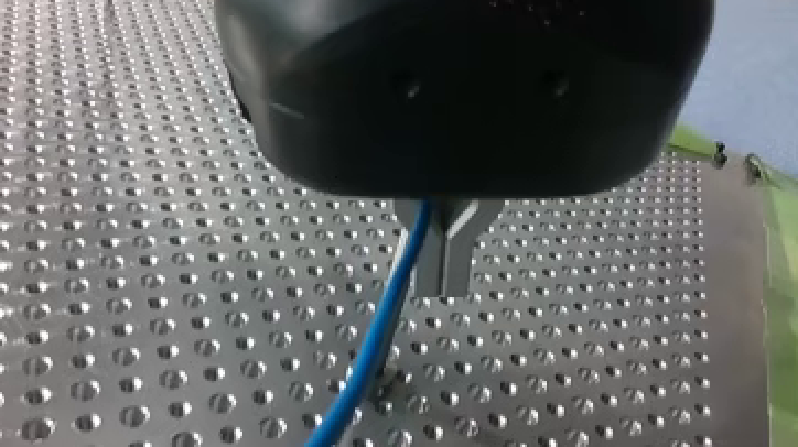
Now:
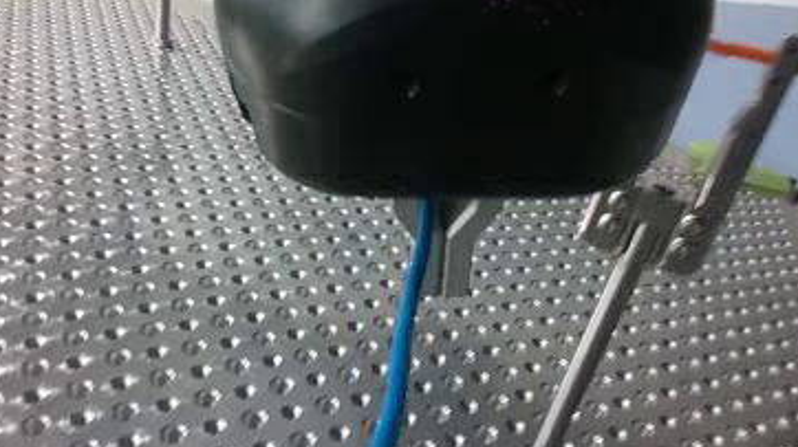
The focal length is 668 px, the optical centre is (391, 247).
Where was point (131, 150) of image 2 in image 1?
[50, 77]
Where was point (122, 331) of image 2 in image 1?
[4, 231]
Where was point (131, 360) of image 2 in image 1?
[6, 255]
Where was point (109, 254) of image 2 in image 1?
[6, 165]
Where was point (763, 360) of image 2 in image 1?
[640, 295]
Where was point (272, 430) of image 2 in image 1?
[132, 322]
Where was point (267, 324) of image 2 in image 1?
[151, 234]
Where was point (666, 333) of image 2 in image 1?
[549, 267]
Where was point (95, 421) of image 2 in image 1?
out of view
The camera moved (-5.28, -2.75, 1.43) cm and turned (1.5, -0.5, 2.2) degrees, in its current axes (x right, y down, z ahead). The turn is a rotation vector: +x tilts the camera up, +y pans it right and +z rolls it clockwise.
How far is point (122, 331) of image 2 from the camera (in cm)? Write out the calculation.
Same point in image 1: (4, 231)
Lens distortion: small
Corrected for the turn = (4, 231) rotated by (-1.5, 0.5, -2.2) degrees = (12, 263)
Disparity in x = 12 - 122 = -110 px
Pixels from centre = 12 - 391 = -379 px
Depth = (focal length * move right - pixels from centre * move ahead) / disparity = (668 * (-5.28) - (-379) * 1.43) / (-110) = (-3527.04 - (-541.97)) / (-110) = -2985.07 / (-110) = 27.1 cm
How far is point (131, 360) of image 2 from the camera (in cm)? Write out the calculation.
Same point in image 1: (6, 255)
Lens distortion: small
Corrected for the turn = (6, 255) rotated by (-1.5, 0.5, -2.2) degrees = (14, 287)
Disparity in x = 14 - 131 = -117 px
Pixels from centre = 14 - 391 = -377 px
Depth = (focal length * move right - pixels from centre * move ahead) / disparity = (668 * (-5.28) - (-377) * 1.43) / (-117) = (-3527.04 - (-539.11)) / (-117) = -2987.93 / (-117) = 25.5 cm
